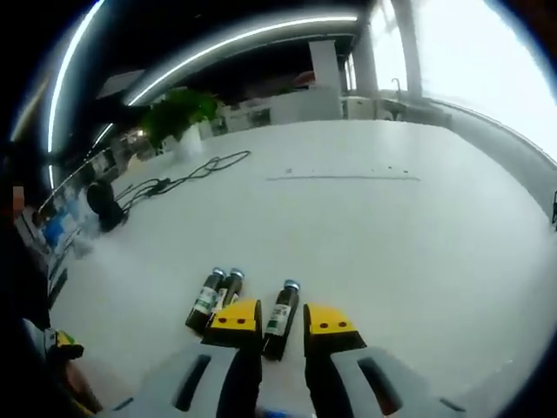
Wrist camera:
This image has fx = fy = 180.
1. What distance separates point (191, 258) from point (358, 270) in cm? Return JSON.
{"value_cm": 19.7}
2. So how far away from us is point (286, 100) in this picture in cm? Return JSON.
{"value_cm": 104.4}
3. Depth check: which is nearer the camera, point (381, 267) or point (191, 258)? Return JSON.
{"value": "point (381, 267)"}
